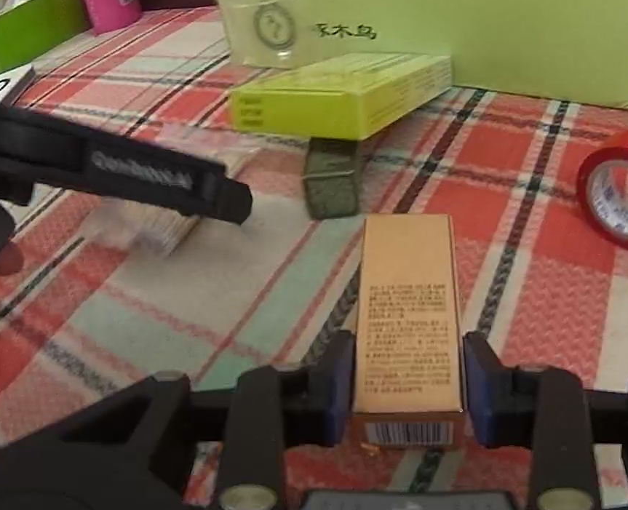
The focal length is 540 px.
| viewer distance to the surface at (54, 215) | 29.2 centimeters |
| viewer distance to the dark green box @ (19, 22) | 51.7 centimeters |
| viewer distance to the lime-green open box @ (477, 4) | 25.9 centimeters |
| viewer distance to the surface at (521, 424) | 9.2 centimeters |
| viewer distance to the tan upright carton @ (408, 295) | 14.3 centimeters |
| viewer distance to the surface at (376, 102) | 21.5 centimeters |
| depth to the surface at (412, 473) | 14.8 centimeters |
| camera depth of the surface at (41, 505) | 5.6 centimeters |
